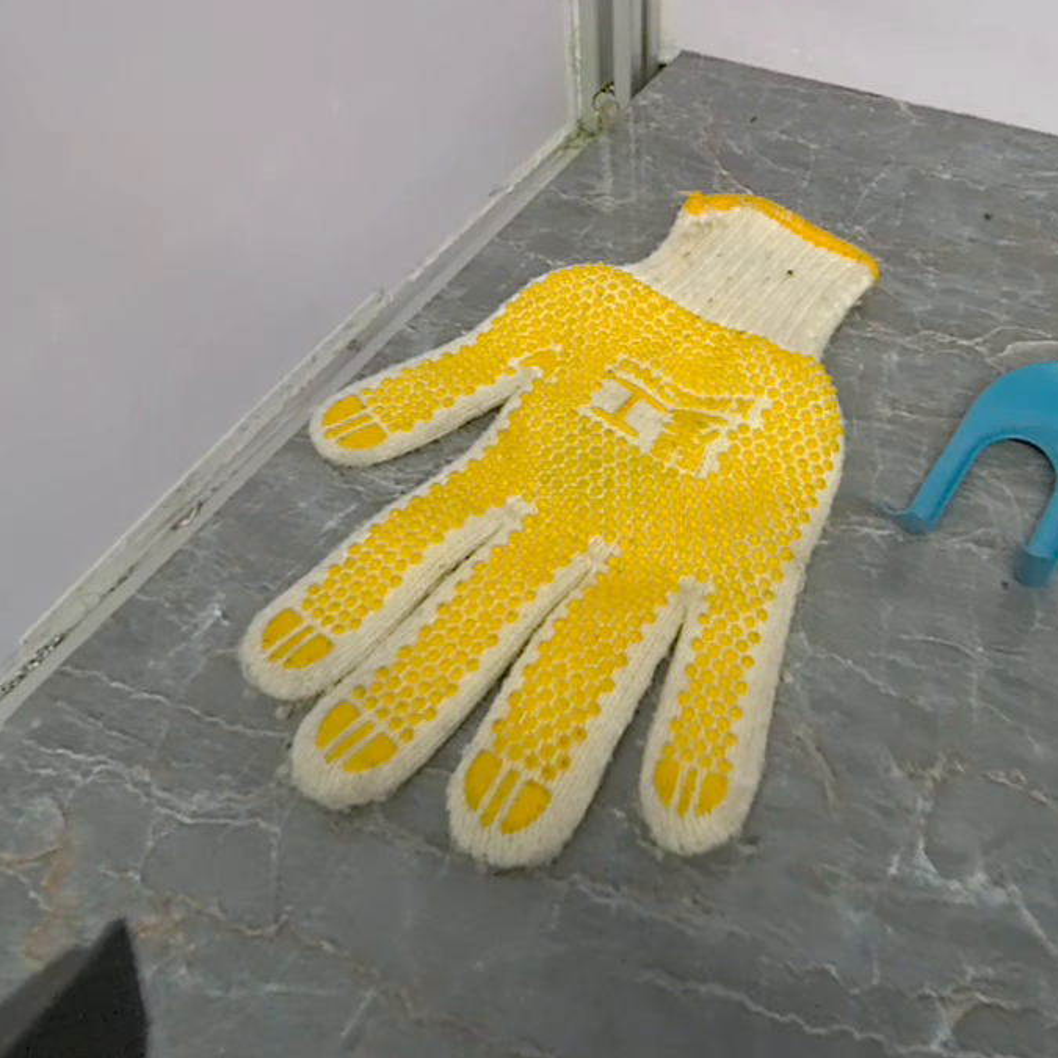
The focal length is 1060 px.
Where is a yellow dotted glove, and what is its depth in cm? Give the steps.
Position in the image: (608, 533)
Edge pixels: (321, 451), (799, 578)
Apparent span = sqrt((799 - 321)^2 + (578 - 451)^2) = 495 px
Physical span: about 14.4 cm
Depth = focal length * physical span / apparent span = 1060 * 14.4 / 495 = 30.8 cm
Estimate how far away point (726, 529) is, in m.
0.288
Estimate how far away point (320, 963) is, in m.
0.215
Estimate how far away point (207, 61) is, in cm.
32.5
